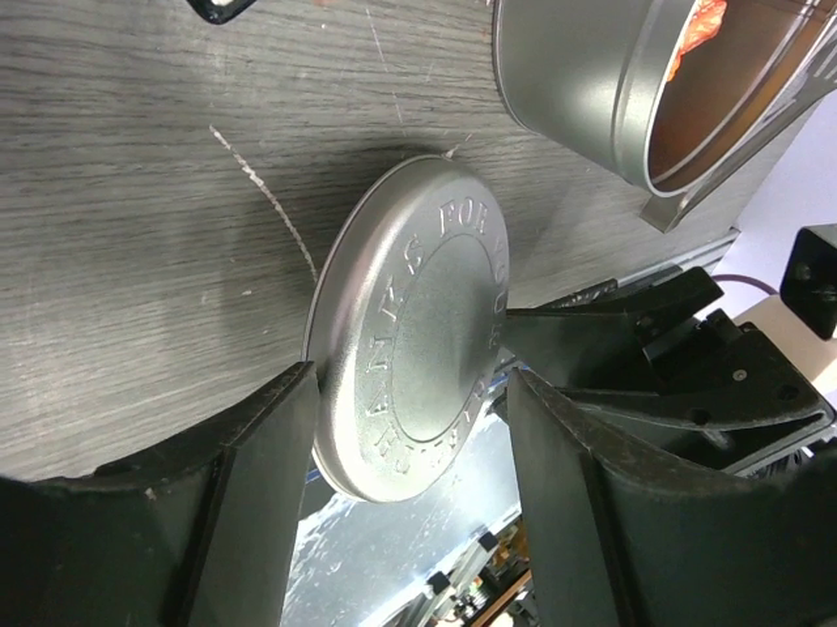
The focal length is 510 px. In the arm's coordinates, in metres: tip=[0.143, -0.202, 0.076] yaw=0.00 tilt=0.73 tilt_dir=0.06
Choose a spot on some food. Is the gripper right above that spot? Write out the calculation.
Food: at (708, 18)
Where the gripper would land: (372, 338)
Offset right in the picture ≈ 0.146 m
Offset up in the picture ≈ 0.062 m
Picture right, in the arm's axes = (cos(yaw), sin(yaw)) = (cos(0.00), sin(0.00)) = (1.000, 0.000)
Picture up, in the arm's axes = (-sin(yaw), cos(yaw)) = (0.000, 1.000)
Move = offset right · picture right + offset up · picture up = 0.146 · (1.000, 0.000) + 0.062 · (0.000, 1.000) = (0.146, 0.062) m
Goal = tip + move = (0.143, -0.202) + (0.146, 0.062) = (0.289, -0.140) m
Distance to move = √(0.146² + 0.062²) = 0.159 m
Lined up (within 0.02 m)? 0.159 ≥ 0.02, so no
